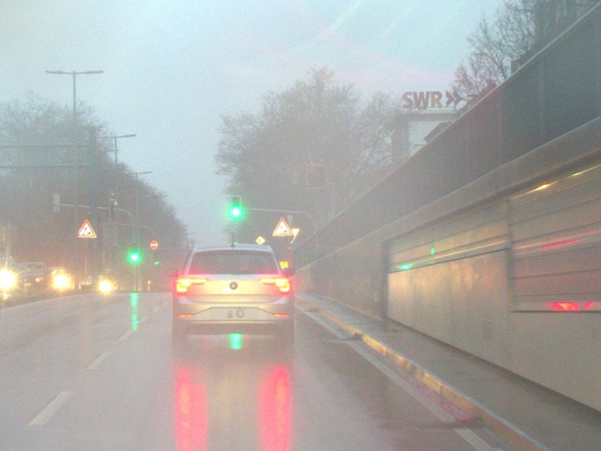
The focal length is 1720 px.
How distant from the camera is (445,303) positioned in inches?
873

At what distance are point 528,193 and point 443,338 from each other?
24.9 ft

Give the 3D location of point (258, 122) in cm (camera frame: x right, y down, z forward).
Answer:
(-177, -431, 7287)

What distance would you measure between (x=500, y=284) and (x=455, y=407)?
94.1 inches

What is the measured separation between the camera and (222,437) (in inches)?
891

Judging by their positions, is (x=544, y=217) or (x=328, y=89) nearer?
(x=544, y=217)

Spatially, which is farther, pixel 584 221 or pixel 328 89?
pixel 328 89

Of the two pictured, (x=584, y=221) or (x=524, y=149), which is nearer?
(x=584, y=221)

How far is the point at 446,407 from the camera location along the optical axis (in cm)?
1575

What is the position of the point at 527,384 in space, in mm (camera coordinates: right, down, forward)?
(2134, 1487, 16232)

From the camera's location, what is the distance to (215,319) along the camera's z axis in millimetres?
22632

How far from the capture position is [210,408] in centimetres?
2264

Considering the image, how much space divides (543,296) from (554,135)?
5.49 feet

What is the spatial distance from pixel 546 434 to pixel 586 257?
5.24ft

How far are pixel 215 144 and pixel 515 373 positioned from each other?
56.4 m

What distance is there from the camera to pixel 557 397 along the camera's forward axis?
14974 mm

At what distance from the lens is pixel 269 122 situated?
7286 centimetres

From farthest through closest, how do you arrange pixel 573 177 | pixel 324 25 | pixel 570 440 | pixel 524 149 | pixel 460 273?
pixel 324 25, pixel 460 273, pixel 524 149, pixel 573 177, pixel 570 440

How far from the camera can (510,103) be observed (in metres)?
18.7

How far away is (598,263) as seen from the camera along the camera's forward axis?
1309 centimetres

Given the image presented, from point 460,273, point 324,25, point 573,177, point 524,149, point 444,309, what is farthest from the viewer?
point 324,25

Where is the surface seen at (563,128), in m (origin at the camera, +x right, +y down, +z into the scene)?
(2.35, -0.86, 15.53)

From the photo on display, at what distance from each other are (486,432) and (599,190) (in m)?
2.16
